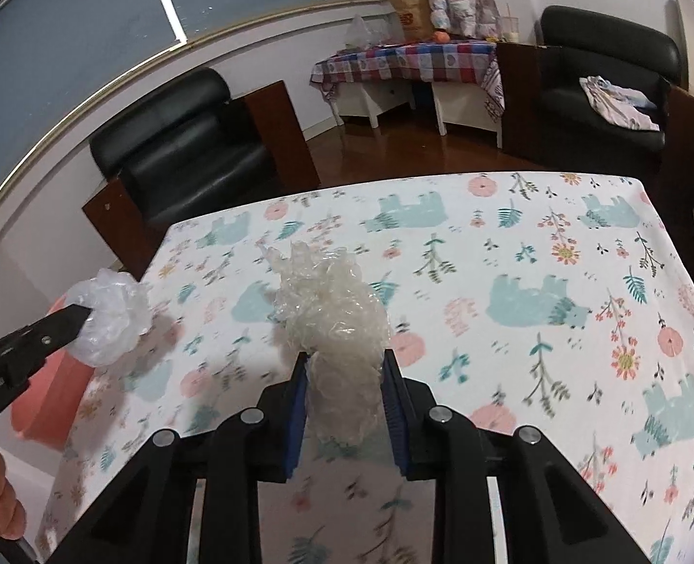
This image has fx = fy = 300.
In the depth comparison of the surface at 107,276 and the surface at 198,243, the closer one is the surface at 107,276.
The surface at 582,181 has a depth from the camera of 0.18 meters.
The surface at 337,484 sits 0.11 meters from the camera.
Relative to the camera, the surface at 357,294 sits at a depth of 0.12 meters.
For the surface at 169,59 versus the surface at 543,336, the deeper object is the surface at 169,59.
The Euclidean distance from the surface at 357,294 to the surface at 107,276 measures 0.14 meters.
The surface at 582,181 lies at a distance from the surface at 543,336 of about 0.16 meters.
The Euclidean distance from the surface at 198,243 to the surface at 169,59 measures 1.60 meters.
